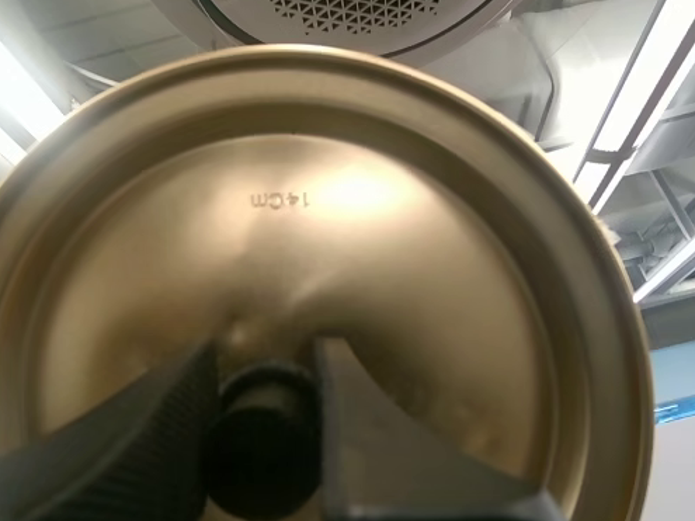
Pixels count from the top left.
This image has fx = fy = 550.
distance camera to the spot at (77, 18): 1.994 m
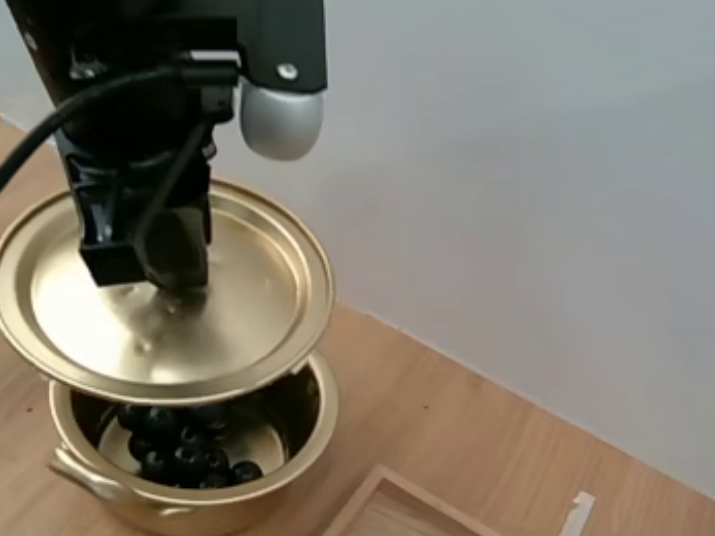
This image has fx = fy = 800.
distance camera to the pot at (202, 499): 0.408 m
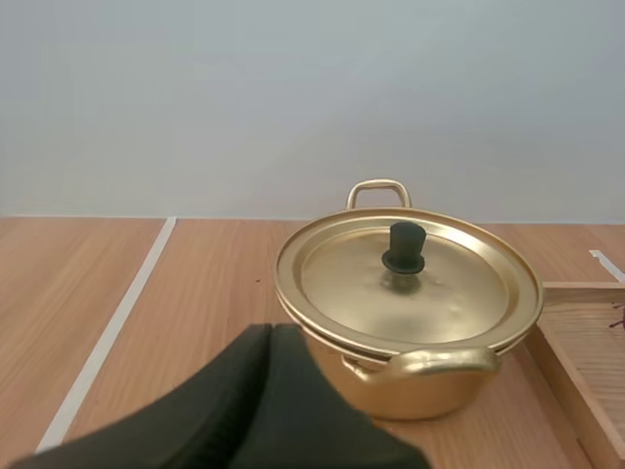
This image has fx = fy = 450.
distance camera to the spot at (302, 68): 0.421 m
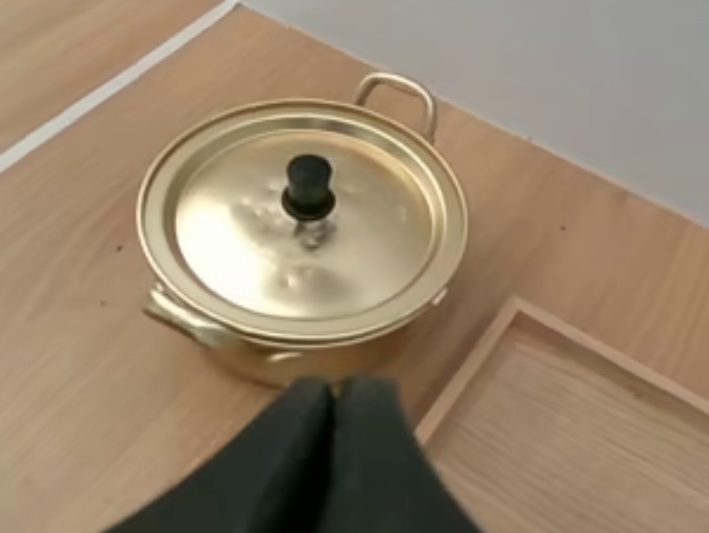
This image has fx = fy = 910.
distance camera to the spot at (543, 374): 0.499 m
